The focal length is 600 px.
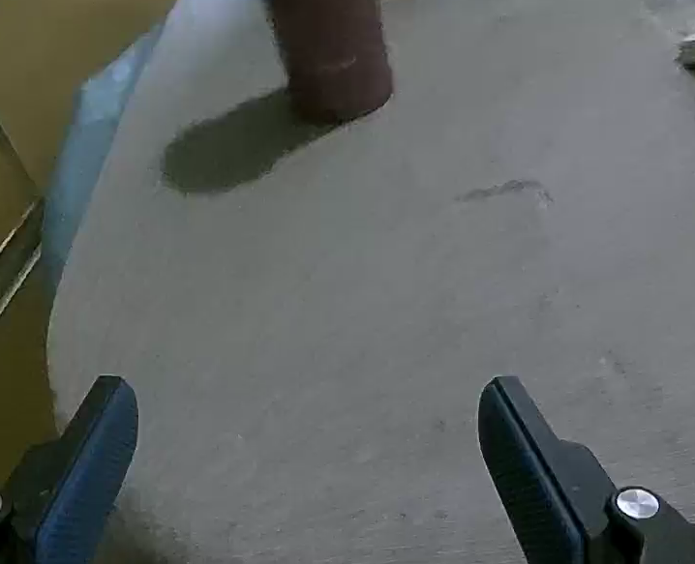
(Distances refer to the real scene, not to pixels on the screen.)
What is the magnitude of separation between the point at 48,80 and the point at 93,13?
9.4 centimetres

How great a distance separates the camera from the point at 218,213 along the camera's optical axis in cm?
30.0

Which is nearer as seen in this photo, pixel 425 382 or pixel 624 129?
pixel 425 382

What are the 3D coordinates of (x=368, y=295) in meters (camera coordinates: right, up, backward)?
(0.009, -0.006, -0.250)

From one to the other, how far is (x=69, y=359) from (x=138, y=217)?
92mm

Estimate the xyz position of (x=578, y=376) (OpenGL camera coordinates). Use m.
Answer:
(0.086, -0.036, -0.209)

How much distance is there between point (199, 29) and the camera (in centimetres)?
44.9

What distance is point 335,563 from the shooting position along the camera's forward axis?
0.180 metres

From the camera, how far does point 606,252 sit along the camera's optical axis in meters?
0.242

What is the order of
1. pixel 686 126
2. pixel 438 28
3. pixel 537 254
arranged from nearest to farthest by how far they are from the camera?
pixel 537 254 → pixel 686 126 → pixel 438 28

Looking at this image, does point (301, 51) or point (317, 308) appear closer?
point (317, 308)

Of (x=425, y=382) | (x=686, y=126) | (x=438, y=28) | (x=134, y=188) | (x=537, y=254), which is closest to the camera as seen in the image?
(x=425, y=382)

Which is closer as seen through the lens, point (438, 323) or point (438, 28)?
point (438, 323)

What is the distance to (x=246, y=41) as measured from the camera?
42.3 centimetres

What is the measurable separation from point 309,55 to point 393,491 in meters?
0.228

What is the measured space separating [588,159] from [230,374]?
201 mm

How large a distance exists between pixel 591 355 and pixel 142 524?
179mm

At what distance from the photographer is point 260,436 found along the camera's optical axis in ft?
0.707

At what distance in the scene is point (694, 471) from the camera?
0.175m

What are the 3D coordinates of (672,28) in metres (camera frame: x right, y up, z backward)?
(0.232, 0.171, -0.345)

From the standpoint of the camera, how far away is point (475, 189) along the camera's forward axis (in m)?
0.280

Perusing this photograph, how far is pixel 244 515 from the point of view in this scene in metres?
0.196

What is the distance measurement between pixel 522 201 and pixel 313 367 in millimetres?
124
